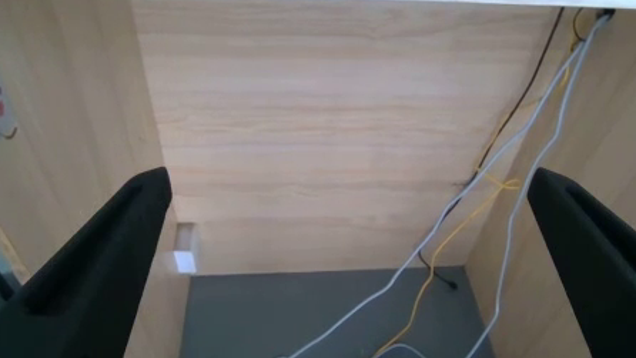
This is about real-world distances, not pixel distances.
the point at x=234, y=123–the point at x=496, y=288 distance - 71.0 cm
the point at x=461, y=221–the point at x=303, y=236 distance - 38.4 cm
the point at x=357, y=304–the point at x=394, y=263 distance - 15.5 cm
